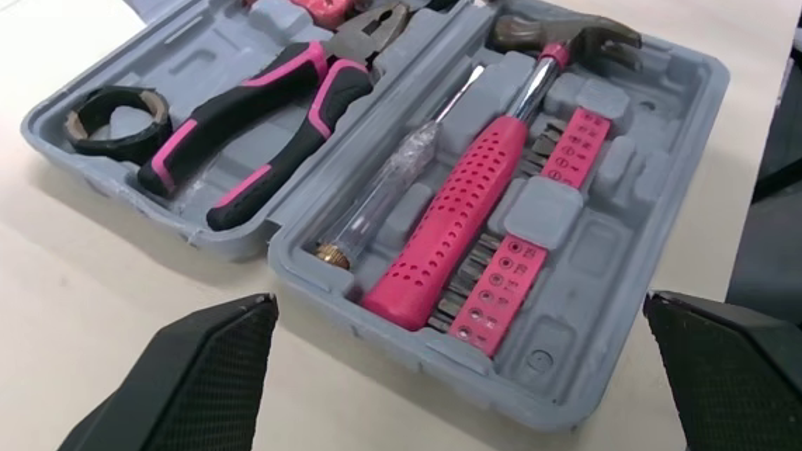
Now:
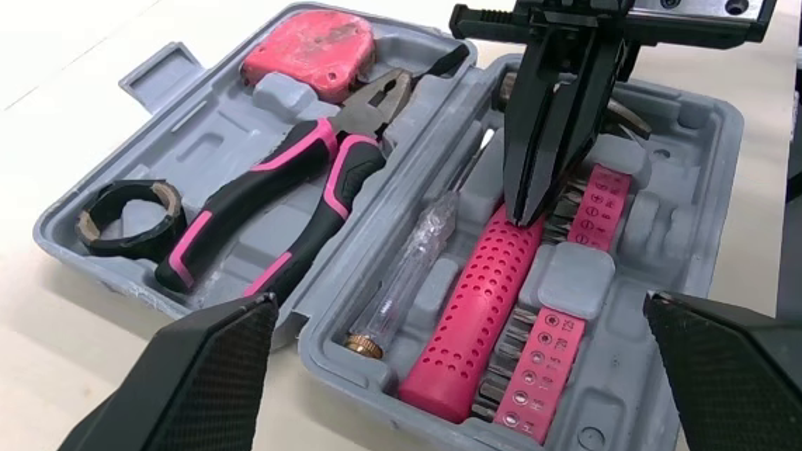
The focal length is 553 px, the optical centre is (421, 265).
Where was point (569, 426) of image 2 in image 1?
[521, 348]
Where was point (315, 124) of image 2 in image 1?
[306, 46]
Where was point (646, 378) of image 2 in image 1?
[600, 311]
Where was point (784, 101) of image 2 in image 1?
[776, 66]
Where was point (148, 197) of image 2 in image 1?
[137, 104]
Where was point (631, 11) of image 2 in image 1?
moved
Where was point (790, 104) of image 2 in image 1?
[781, 70]
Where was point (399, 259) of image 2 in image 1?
[375, 179]
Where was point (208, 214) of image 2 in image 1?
[193, 122]
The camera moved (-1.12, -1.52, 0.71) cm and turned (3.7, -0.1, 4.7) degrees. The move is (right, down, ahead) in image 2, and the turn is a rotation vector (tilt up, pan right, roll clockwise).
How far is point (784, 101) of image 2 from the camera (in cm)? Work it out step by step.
In image 1: (776, 66)
Lens distortion: small
Corrected for the turn = (776, 66) rotated by (-3.7, 0.1, -4.7) degrees = (754, 78)
Shift in x = 754 - 784 = -30 px
Pixels from centre = 754 - 421 = 333 px
Depth = (focal length * move right - pixels from centre * move ahead) / shift = (553 * (-1.12) - 333 * 0.71) / (-30) = (-619.36 - 236.43) / (-30) = -855.79 / (-30) = 28.5 cm
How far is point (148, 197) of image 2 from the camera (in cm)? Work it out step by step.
In image 1: (137, 104)
Lens distortion: small
Corrected for the turn = (137, 104) rotated by (-3.7, 0.1, -4.7) degrees = (132, 165)
Shift in y = 165 - 197 = -32 px
Pixels from centre = 165 - 265 = -100 px
Depth = (focal length * move down - pixels from centre * move ahead) / shift = (553 * (-1.52) - (-100) * 0.71) / (-32) = (-840.56 - (-71)) / (-32) = -769.56 / (-32) = 24.0 cm
